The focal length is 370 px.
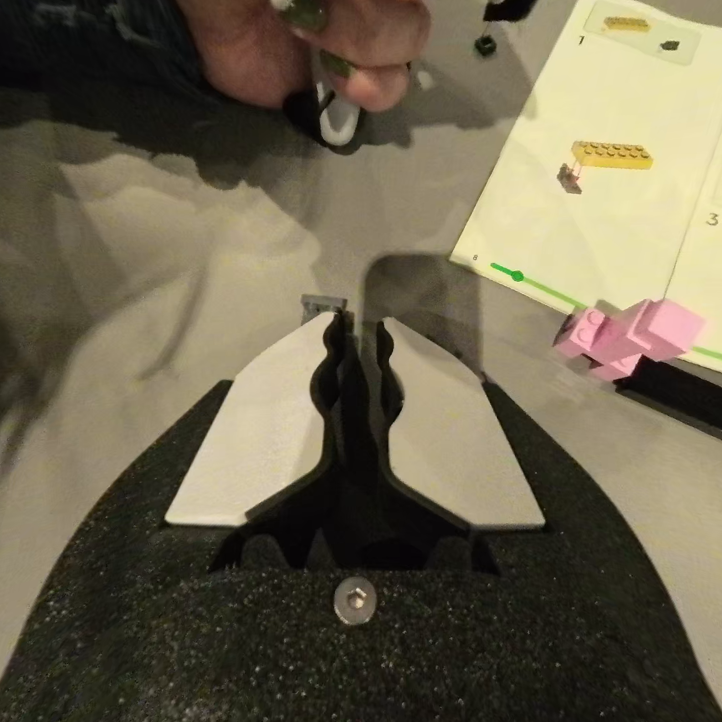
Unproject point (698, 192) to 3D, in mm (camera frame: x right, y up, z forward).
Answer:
(147, 74, 157)

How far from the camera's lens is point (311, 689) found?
43 mm

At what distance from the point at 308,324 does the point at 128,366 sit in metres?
0.084

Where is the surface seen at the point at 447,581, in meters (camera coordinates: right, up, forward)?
(0.012, -0.031, 0.053)

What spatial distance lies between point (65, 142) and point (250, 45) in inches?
4.09

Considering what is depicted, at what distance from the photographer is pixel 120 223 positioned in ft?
0.528

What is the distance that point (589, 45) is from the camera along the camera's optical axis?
177mm

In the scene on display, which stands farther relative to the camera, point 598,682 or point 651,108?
point 651,108

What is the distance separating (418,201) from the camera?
0.162m

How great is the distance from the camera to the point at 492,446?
78mm

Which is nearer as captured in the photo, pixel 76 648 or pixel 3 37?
pixel 76 648

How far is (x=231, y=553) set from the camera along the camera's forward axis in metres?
0.062

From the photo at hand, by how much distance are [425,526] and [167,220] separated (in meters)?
0.163

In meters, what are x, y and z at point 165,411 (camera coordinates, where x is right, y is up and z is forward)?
(-0.076, -0.019, 0.144)

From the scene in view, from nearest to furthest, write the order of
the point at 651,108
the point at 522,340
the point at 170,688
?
1. the point at 170,688
2. the point at 522,340
3. the point at 651,108

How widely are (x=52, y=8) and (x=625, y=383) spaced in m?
0.262

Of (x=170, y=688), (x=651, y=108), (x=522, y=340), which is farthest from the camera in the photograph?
(x=651, y=108)

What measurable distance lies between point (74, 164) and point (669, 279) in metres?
0.268

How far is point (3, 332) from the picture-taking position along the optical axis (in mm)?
151

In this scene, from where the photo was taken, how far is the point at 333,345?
0.116 m

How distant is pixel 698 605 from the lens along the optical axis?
0.128 metres

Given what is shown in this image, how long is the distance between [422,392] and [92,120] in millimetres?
207

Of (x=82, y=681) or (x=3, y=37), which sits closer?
(x=82, y=681)
